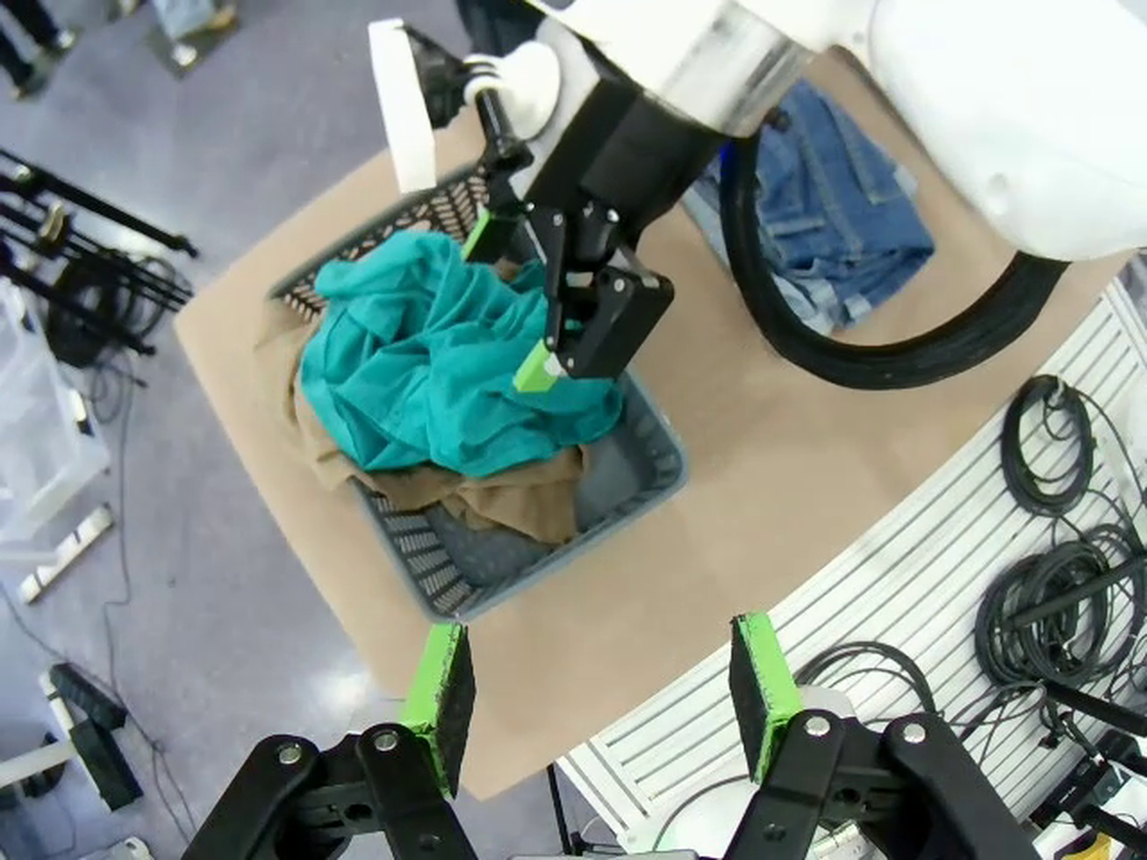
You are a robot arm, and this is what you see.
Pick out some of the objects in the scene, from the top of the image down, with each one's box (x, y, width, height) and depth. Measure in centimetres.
blue denim garment: [685, 82, 249, 251]; 53.6 cm
black tripod: [0, 149, 199, 217]; 155.5 cm
gray plastic basket: [271, 167, 415, 453]; 56.0 cm
teal cloth: [301, 231, 321, 247]; 45.6 cm
coiled black cable: [45, 258, 136, 111]; 152.0 cm
clear plastic bin: [0, 280, 109, 275]; 148.9 cm
brown cloth: [254, 299, 332, 246]; 53.5 cm
coiled black cable: [1000, 374, 95, 142]; 69.1 cm
coiled black cable: [975, 525, 172, 163]; 67.1 cm
coiled black cable: [794, 641, 145, 72]; 68.7 cm

